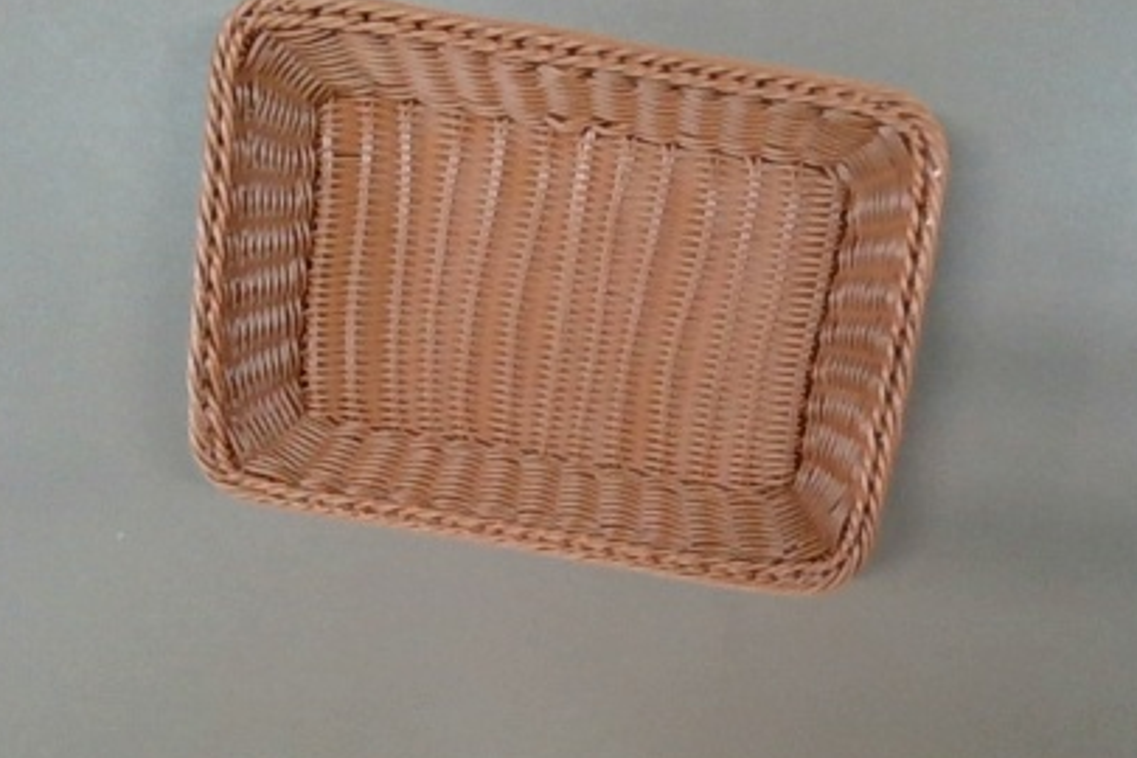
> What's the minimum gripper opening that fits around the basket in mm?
242
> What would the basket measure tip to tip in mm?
343
